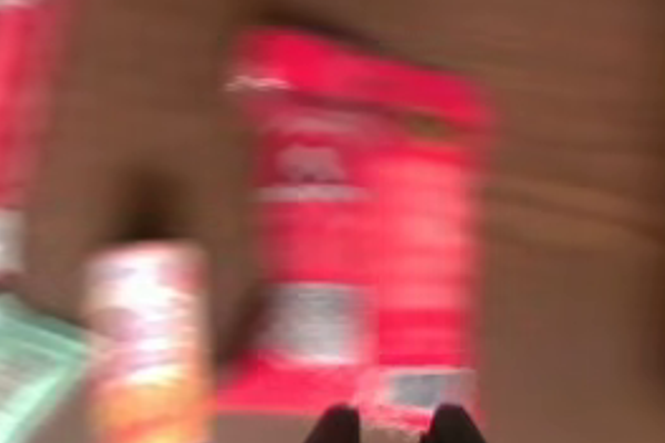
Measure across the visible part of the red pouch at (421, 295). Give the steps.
True span ≈ 16.0 cm
Edges: (414, 431), (434, 72)
Span in pixels = √((434 − 414)² + (431 − 72)²) = 360 px
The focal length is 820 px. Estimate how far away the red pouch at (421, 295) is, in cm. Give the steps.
Distance = focal length × true span / span in pixels = 820 × 16.0 / 360 = 36.4 cm
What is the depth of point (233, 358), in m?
0.35
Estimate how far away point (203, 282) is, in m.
0.35
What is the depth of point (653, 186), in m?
0.42
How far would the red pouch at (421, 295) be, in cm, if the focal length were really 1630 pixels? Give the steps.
Distance = focal length × true span / span in pixels = 1630 × 16.0 / 360 = 72.4 cm
